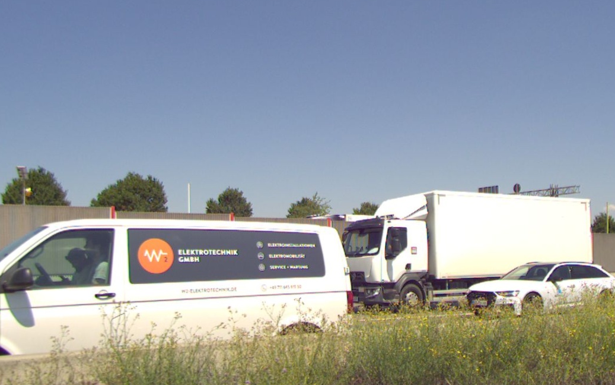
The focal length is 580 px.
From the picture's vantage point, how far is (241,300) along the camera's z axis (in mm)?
6641

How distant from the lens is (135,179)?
252ft

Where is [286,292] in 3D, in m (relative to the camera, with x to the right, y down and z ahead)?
(-0.25, 1.14, 6.93)

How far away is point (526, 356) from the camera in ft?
12.5

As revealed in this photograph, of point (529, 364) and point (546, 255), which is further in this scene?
point (546, 255)

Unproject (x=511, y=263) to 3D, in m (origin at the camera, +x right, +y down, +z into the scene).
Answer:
(6.68, 2.23, 18.78)

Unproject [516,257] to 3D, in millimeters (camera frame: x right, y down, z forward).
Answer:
(6883, 2061, 18907)

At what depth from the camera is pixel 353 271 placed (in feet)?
24.3

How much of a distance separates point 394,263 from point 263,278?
6.44 feet

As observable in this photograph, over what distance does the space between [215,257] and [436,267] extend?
40.1ft

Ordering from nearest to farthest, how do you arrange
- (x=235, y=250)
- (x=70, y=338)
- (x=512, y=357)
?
(x=512, y=357) → (x=70, y=338) → (x=235, y=250)

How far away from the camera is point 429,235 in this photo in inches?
691

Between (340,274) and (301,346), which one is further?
(340,274)

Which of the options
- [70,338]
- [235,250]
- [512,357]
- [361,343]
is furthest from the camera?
[235,250]

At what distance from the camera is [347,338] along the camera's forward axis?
145 inches

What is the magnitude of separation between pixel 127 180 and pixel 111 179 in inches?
91.1

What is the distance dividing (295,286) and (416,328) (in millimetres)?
3223

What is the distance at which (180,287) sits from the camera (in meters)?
6.26

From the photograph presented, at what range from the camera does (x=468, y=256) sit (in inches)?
706

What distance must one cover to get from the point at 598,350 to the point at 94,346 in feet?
15.2

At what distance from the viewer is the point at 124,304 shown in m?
6.04

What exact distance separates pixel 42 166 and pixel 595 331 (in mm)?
79291

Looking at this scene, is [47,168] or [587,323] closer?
[587,323]
